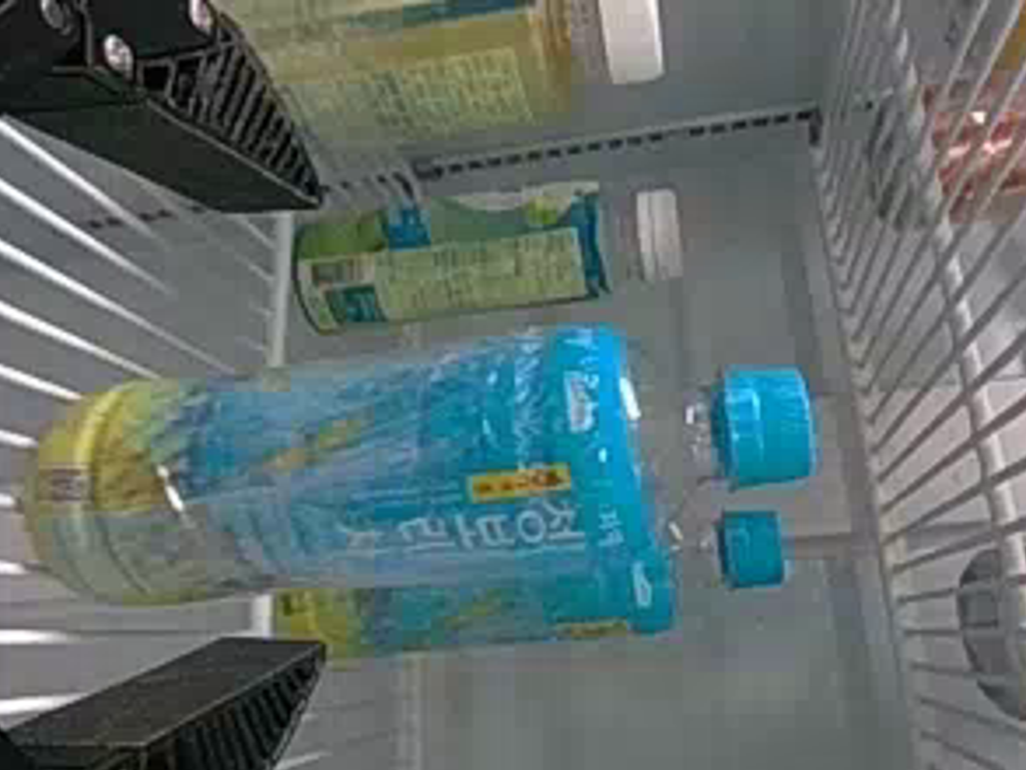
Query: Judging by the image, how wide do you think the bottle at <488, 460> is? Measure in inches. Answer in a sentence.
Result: The width across the bottle at <488, 460> works out to 2.4 in.
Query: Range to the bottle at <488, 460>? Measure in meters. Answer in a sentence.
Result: The distance from the camera to the bottle at <488, 460> is 0.183 m.
